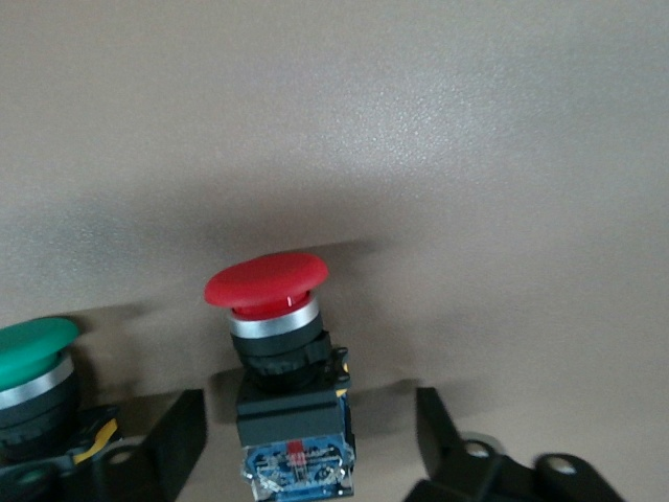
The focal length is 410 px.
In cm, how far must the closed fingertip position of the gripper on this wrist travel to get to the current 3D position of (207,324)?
5.2

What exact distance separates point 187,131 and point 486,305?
0.124 meters

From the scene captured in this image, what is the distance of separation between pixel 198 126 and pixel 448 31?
0.295 feet

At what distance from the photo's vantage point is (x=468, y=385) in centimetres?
15.7

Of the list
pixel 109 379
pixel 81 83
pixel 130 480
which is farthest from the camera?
pixel 109 379

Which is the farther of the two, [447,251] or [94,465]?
[447,251]

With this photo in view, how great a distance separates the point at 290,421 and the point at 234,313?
39 mm

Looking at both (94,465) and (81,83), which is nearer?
(94,465)

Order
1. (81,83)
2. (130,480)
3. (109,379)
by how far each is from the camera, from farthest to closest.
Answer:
1. (109,379)
2. (81,83)
3. (130,480)

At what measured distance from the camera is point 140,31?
13.1 cm

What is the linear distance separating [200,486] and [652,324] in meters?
0.190

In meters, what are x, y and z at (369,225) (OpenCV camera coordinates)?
(0.012, -0.010, 0.145)

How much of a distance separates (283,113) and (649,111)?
0.127 metres

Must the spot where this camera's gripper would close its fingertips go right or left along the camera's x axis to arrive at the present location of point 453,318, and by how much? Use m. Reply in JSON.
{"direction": "right", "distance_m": 0.055}

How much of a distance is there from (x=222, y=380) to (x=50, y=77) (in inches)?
4.76

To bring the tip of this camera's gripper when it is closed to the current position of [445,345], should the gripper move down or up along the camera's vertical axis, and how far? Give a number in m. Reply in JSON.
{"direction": "up", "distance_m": 0.024}

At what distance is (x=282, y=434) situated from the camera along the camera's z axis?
5.07 inches

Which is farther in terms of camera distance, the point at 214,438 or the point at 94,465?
the point at 214,438

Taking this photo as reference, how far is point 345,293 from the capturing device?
5.91 inches

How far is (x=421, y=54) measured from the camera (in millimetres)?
135

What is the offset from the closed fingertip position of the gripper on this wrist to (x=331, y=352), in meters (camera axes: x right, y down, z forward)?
(0.009, -0.023, -0.017)

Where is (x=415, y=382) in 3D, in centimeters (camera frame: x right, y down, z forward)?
(3.0, 5.0, 15.7)

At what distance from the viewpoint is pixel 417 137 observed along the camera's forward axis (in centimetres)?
14.0

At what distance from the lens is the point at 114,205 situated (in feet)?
0.465

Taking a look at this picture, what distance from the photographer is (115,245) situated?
0.473 ft

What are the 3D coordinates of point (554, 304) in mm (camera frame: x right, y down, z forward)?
(82, 20, 152)

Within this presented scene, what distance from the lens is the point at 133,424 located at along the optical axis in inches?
6.22
